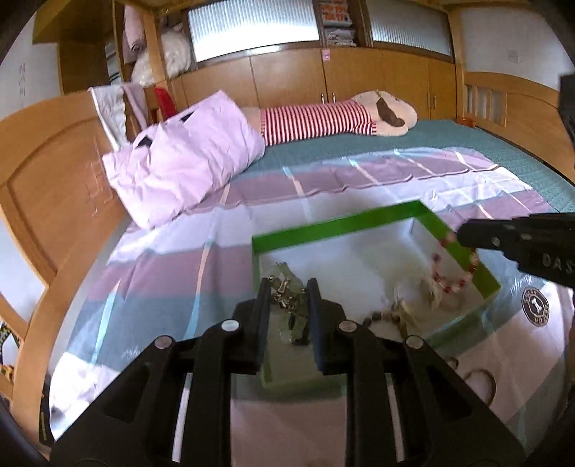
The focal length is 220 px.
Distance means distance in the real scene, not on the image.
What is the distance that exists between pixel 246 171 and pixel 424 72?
135.7 cm

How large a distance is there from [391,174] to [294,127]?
1.735 feet

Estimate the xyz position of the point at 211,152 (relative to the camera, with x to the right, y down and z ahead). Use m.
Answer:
(-0.227, -0.226, 0.606)

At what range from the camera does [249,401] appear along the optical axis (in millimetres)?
187

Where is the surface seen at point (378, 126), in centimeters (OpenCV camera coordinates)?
(40.7, -45.7, 86.1)

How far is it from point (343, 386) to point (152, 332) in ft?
0.93

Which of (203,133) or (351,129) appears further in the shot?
(351,129)

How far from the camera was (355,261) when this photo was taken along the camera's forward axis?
1.094 ft

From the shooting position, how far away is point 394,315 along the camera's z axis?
0.24 meters

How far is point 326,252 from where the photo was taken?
343 mm

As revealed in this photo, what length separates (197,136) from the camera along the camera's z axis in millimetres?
613

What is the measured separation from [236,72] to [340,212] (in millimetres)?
1004

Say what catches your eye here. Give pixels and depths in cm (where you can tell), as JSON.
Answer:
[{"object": "pale chain necklace", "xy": [288, 291]}, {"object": "green-walled cardboard box", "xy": [341, 225], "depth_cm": 31.9}]

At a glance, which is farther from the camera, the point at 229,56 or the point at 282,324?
the point at 229,56

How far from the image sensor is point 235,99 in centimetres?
102.1

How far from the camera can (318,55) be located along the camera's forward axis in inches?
36.24

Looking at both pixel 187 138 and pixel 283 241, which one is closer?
pixel 283 241

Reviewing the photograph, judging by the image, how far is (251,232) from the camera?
1.449 ft
